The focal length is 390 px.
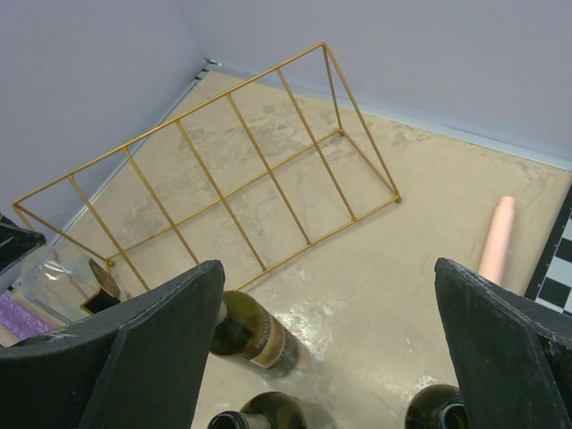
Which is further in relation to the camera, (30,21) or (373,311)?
(30,21)

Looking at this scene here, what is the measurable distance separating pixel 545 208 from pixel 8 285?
99.3cm

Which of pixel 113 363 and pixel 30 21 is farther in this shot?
pixel 30 21

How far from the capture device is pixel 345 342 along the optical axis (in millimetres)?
565

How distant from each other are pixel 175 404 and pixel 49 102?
32.59 inches

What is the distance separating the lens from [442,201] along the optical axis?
0.636 meters

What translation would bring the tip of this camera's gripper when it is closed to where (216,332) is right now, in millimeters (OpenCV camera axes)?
(-85, 93, 261)

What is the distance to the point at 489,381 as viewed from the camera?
0.096 metres

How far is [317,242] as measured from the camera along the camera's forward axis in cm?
66.0

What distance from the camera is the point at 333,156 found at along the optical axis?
0.744m

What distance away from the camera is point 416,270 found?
23.20 inches

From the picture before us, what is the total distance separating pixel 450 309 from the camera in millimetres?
126

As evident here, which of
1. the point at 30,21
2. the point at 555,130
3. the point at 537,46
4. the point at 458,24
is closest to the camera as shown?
the point at 537,46

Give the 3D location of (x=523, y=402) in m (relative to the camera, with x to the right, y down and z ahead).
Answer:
(0.052, 0.042, 0.079)

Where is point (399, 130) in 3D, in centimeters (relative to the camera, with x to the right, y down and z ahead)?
(22.0, -16.2, 73.6)

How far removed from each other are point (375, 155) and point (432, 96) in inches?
5.92

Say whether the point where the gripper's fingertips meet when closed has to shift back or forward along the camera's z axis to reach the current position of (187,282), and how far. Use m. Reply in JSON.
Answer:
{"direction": "back", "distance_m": 0.032}

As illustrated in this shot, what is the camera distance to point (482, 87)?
62.0 cm

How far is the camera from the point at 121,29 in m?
0.836

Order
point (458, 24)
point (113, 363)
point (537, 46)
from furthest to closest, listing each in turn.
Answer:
point (458, 24), point (537, 46), point (113, 363)

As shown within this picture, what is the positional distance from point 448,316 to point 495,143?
2.127 feet

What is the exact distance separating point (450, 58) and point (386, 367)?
0.498m

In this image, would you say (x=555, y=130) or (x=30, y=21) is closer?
(x=555, y=130)

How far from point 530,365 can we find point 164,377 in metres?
0.084

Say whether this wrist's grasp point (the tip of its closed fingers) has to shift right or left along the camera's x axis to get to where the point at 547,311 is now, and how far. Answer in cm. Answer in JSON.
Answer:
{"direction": "right", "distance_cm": 4.9}

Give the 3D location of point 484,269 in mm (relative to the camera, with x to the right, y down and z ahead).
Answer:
(288, 80, 530)

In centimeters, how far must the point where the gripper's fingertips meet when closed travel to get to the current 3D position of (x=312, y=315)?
47.2
